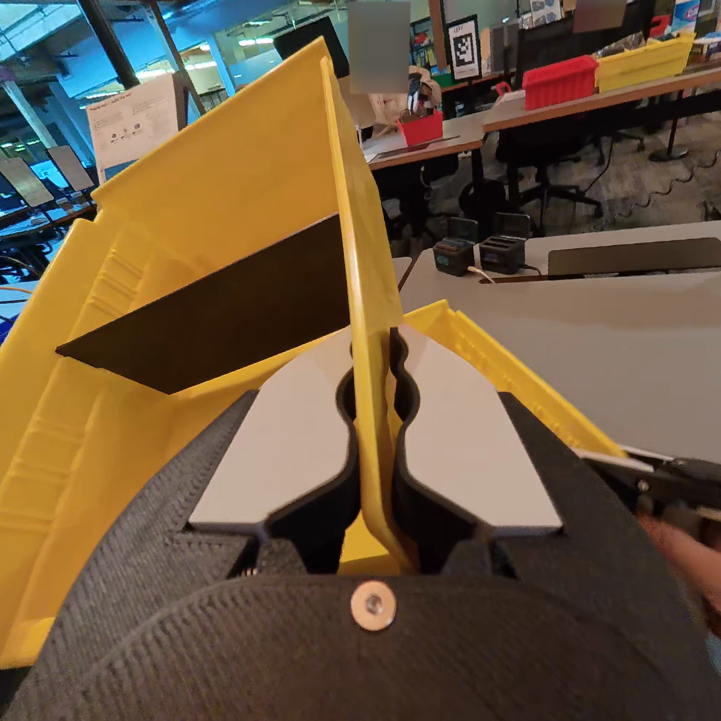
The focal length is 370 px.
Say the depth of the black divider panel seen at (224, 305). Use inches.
8.4

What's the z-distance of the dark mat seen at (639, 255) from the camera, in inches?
23.9

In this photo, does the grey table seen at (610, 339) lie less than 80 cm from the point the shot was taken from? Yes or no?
Yes.

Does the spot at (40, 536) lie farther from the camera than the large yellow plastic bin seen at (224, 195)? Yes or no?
No.

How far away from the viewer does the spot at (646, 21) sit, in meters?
2.334

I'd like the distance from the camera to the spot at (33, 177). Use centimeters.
288.8

